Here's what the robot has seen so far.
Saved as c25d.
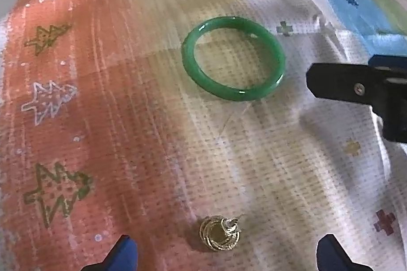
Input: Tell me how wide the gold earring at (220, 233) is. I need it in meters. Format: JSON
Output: {"answer_m": 0.022}
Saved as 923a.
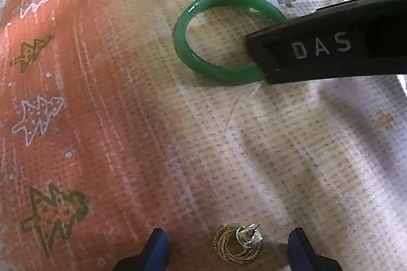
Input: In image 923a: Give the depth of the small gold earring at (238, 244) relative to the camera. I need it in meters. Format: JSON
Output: {"answer_m": 0.118}
